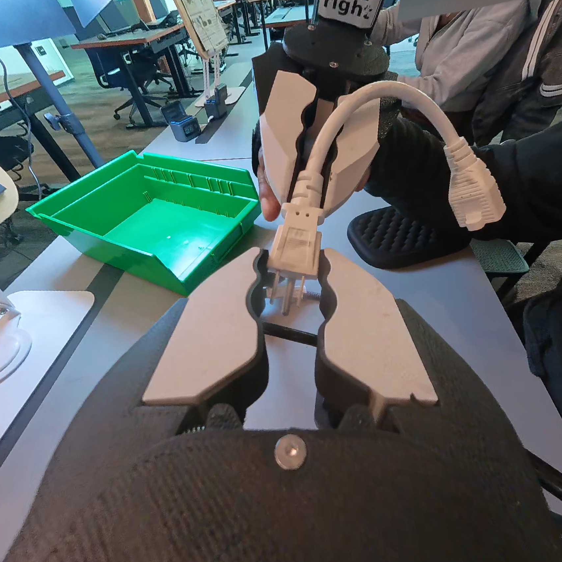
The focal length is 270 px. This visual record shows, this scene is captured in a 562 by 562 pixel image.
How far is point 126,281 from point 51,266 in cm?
16.7

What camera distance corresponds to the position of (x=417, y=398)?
63mm

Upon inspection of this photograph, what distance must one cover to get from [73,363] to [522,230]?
2.004ft

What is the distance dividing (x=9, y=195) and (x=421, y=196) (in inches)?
20.10

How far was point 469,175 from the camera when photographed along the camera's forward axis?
0.579 feet

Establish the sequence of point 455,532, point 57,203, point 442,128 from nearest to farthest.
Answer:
point 455,532
point 442,128
point 57,203

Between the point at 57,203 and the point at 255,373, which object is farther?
the point at 57,203

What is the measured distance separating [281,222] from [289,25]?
254.0 cm

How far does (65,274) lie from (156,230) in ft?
0.536

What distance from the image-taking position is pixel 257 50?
4.312 m

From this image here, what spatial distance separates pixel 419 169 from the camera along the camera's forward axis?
0.942 ft

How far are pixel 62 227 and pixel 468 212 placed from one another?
1.665 ft

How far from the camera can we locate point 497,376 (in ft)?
0.919

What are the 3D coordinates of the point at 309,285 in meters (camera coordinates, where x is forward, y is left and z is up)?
(0.393, -0.043, -0.005)

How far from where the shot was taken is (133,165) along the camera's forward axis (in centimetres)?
54.1

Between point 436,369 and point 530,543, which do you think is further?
point 436,369

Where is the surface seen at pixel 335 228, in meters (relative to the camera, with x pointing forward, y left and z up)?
(0.465, -0.099, 0.095)

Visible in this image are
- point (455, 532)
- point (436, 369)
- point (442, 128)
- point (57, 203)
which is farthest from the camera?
point (57, 203)

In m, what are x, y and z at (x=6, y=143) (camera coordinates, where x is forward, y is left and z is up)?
(1.699, 1.700, 0.858)

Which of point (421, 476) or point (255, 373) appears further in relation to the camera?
point (255, 373)

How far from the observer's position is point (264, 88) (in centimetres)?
15.2

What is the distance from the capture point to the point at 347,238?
445 mm

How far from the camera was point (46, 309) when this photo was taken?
42.2cm
